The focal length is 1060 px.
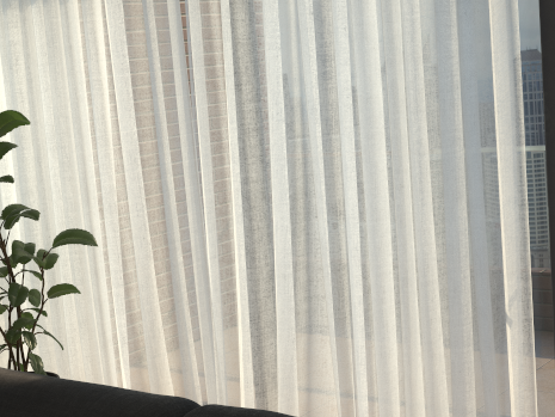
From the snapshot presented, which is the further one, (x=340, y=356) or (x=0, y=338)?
(x=0, y=338)

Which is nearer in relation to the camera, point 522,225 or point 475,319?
point 522,225

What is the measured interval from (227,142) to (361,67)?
661mm

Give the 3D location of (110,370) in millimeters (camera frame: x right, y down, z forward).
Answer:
(-679, 662, 4259)

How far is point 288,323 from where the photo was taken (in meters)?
3.70

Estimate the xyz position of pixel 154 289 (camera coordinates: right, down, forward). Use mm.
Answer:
(-479, 317, 4101)

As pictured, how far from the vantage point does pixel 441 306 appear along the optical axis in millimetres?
3434

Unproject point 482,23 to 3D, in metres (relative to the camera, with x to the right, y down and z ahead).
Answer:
(0.60, -0.54, 3.20)

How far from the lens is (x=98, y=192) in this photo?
4.25 m

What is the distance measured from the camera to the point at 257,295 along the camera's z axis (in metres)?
3.75

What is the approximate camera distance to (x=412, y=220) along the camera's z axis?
3.44m

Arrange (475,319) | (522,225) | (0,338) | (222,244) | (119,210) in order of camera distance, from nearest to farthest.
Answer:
1. (522,225)
2. (475,319)
3. (222,244)
4. (119,210)
5. (0,338)

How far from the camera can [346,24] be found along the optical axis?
11.3 ft

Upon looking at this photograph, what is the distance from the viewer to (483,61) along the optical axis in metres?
3.21

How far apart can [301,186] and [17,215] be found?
1.18 m

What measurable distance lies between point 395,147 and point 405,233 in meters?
0.27

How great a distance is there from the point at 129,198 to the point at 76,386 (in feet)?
6.12

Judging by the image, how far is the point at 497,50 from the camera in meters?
3.13

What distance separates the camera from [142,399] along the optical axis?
213 centimetres

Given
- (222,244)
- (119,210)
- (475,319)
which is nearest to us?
(475,319)

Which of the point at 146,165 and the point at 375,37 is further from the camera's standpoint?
the point at 146,165

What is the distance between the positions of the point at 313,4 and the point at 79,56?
3.73 ft

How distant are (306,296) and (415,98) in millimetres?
847
